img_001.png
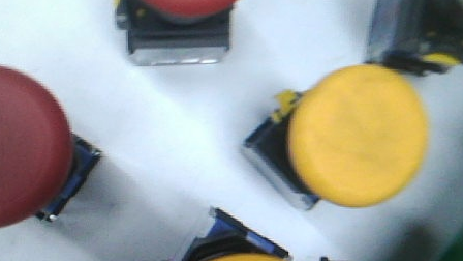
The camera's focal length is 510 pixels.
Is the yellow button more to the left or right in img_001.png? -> right
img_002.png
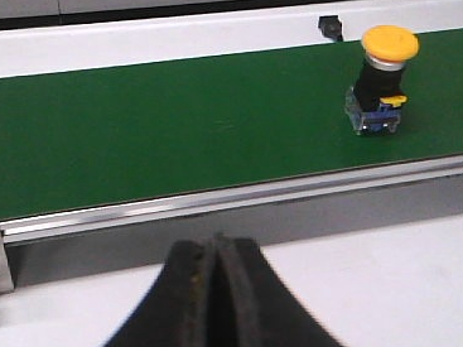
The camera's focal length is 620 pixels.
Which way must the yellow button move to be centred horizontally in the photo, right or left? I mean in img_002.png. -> left
